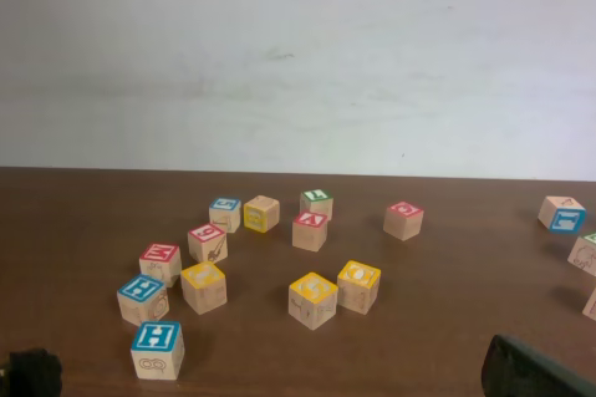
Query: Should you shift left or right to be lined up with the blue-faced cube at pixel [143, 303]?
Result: Left, I think.
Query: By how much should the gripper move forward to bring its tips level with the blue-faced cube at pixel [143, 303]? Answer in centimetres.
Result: Close to 19.9 centimetres.
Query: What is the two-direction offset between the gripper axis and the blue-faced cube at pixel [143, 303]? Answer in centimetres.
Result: You'd move 9.5 centimetres to the left and 13.2 centimetres down.
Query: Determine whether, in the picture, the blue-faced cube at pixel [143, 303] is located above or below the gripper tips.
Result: In the picture, the blue-faced cube at pixel [143, 303] is above the gripper tips.
